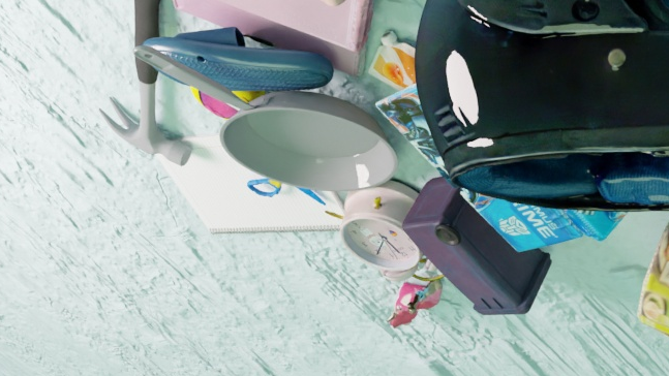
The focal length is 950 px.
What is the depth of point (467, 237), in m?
1.02
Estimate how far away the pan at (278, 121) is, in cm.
101.4
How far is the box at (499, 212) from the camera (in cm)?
91.8
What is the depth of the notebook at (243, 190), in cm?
124.4
